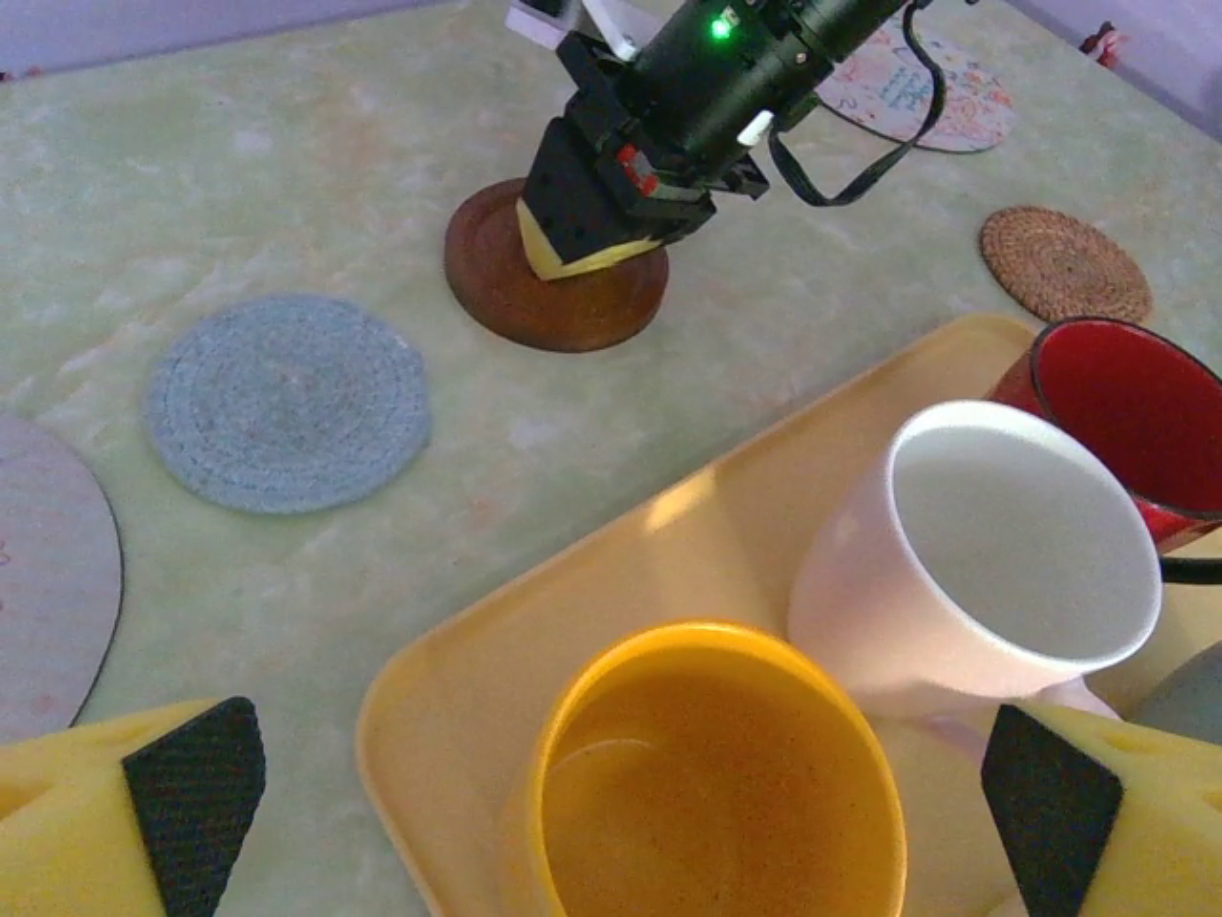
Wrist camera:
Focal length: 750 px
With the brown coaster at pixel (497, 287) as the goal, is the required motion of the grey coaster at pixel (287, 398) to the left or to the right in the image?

Right

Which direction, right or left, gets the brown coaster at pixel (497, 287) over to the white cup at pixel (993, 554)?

Right

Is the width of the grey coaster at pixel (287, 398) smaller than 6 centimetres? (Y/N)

N

